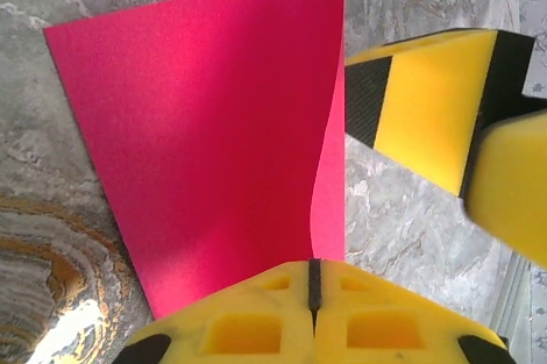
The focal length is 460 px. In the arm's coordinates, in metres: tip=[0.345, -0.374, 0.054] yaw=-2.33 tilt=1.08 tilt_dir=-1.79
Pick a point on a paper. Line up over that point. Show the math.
Paper: pixel (204, 95)
Going straight down, the gripper lands at: (197, 262)
Offset right in the picture ≈ -0.001 m
Offset up in the picture ≈ 0.040 m
Picture right, in the arm's axes = (cos(yaw), sin(yaw)) = (cos(-2.33), sin(-2.33)) = (-0.688, -0.725)
Picture up, in the arm's axes = (-sin(yaw), cos(yaw)) = (0.725, -0.688)
Move = offset right * picture right + offset up * picture up = -0.001 * (-0.688, -0.725) + 0.040 * (0.725, -0.688) = (0.030, -0.027) m
Goal = tip + move = (0.345, -0.374) + (0.030, -0.027) = (0.375, -0.401) m
Length of the move = sqrt(0.030^2 + (-0.027)^2) = 0.040 m
Lined up before moving (within 0.02 m)? 0.040 >= 0.02, so no
